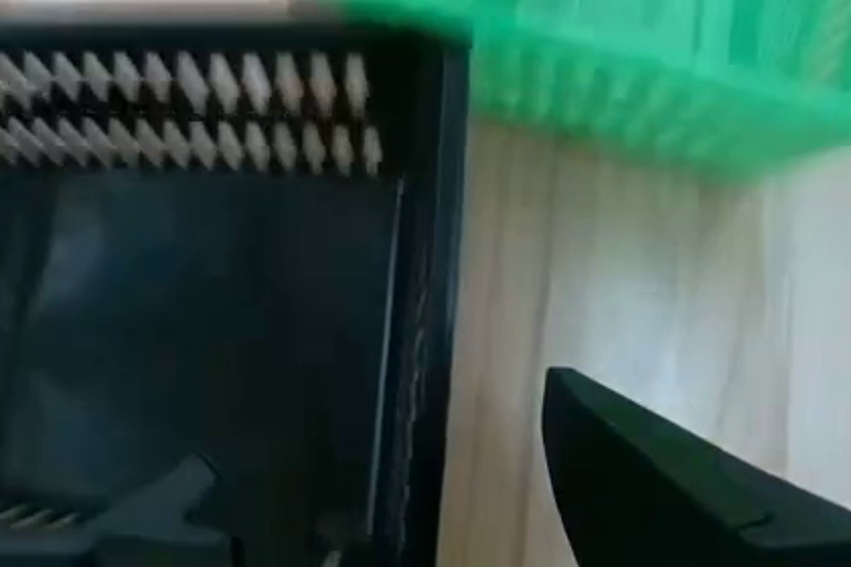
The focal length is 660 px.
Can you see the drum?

No.

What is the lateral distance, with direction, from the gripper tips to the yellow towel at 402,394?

The camera can't see the yellow towel from here.

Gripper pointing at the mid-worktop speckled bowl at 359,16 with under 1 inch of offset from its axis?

I'd need a view that shows the mid-worktop speckled bowl, and this one doesn't.

